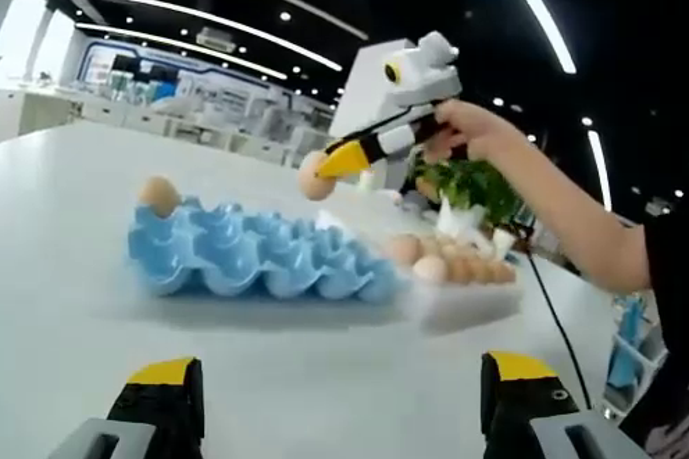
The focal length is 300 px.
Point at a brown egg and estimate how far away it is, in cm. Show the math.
Pixel: (316, 187)
Opposite edges: (307, 154), (323, 199)
Size in pixels = √((323 − 307)² + (199 − 154)²) = 48 px
Real size ≈ 4.7 cm
Depth = focal length × real size / size in pixels = 300 × 4.7 / 48 = 29.4 cm
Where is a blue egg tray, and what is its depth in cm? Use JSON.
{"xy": [222, 250], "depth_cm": 20.5}
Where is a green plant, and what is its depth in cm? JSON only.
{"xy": [470, 183], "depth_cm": 78.7}
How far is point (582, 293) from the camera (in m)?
0.754
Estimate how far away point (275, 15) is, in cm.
373.5
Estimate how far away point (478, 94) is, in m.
3.905
